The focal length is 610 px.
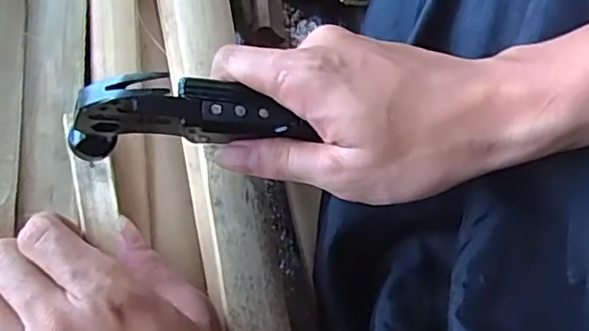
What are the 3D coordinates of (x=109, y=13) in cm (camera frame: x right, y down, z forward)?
(-10.7, -8.7, 35.0)

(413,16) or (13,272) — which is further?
(413,16)

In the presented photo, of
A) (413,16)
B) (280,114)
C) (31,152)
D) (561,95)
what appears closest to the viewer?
(561,95)

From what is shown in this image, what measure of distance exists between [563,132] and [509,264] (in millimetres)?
84

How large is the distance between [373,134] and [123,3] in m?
0.185

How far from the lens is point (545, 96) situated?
9.74 inches

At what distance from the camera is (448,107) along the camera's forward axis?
254 millimetres

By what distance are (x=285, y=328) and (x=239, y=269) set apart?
37mm

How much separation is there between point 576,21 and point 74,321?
0.262 meters

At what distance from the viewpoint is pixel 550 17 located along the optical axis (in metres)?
0.294

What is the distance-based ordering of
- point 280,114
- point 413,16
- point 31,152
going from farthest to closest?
point 413,16
point 31,152
point 280,114

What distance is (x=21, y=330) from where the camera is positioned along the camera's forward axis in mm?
247

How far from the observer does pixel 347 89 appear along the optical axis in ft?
0.828

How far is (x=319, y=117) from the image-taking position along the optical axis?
26.0 centimetres

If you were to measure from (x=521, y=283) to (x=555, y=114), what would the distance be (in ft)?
0.325

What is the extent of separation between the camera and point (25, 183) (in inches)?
12.10

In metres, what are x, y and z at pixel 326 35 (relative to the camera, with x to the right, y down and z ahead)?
(0.014, -0.059, 0.273)

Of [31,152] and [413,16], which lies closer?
[31,152]

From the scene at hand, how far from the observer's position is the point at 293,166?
273 millimetres

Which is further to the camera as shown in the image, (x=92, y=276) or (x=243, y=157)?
(x=243, y=157)

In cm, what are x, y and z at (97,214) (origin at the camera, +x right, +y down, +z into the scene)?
(-9.8, 2.4, 30.4)

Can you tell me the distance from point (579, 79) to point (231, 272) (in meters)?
0.178

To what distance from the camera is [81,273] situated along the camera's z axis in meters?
0.248
